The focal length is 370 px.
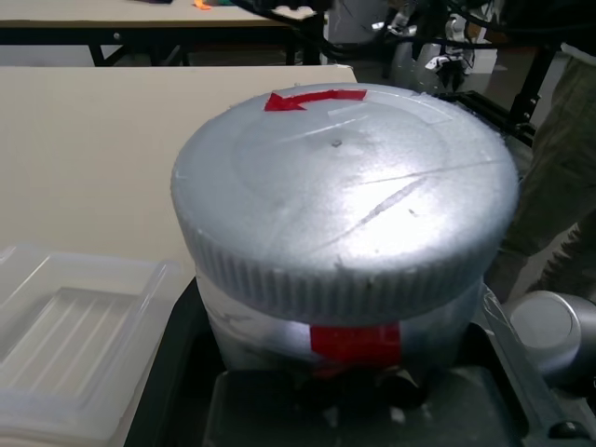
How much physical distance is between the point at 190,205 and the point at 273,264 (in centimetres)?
1.9

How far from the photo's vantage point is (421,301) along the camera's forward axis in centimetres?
5.7

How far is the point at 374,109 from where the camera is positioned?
0.079 metres

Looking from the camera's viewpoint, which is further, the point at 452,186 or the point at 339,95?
the point at 339,95

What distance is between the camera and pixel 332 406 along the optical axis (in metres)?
0.061

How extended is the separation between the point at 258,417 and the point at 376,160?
4.8 cm

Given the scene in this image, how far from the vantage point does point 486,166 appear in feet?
0.207

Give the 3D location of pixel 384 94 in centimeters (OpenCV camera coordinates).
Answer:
(2.0, -3.0, 8.5)

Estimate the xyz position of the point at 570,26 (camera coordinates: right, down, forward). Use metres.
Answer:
(0.202, -0.148, 0.274)

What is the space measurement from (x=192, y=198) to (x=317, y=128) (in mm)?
29

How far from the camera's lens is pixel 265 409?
61 mm

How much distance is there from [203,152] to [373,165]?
0.032 meters

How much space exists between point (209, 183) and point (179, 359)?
0.121ft

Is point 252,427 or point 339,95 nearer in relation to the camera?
point 252,427

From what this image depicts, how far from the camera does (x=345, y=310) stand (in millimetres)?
56

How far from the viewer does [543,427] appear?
0.061 m

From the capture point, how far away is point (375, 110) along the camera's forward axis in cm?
7.8

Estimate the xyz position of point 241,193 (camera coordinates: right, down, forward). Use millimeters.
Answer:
(-10, -5, 61)

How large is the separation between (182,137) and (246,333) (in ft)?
1.380

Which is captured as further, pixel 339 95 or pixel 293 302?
pixel 339 95

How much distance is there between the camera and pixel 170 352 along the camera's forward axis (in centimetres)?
7.5
